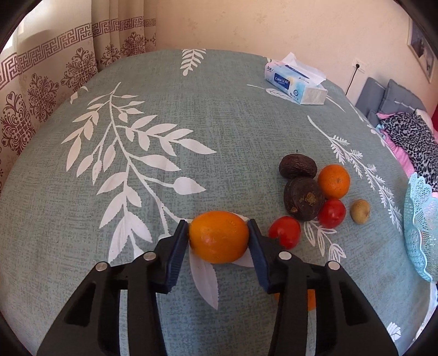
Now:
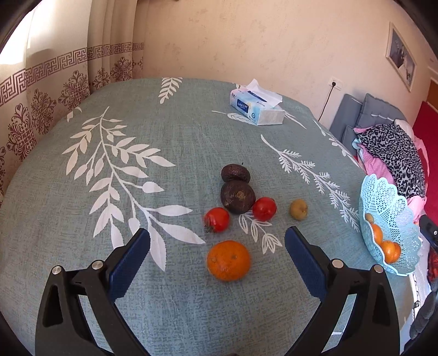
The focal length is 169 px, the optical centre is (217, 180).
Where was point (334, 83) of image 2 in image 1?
[358, 65]
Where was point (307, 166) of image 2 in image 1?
[357, 156]
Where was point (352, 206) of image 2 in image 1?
[396, 205]
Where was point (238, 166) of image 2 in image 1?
[306, 158]
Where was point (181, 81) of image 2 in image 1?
[205, 52]
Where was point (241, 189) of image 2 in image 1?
[312, 190]
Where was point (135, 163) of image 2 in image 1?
[159, 149]
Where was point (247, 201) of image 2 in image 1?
[317, 206]
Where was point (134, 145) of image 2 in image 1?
[156, 125]
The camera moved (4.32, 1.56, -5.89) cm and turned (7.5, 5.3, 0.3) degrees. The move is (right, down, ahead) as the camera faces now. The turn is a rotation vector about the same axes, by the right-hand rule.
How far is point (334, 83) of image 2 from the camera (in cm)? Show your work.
Same point in image 1: (358, 65)
Lens distortion: too large to triangulate
Depth by eye ≈ 104.0 cm
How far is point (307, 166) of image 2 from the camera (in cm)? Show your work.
Same point in image 1: (357, 156)
Lens distortion: too large to triangulate
Depth by eye ≈ 30.2 cm
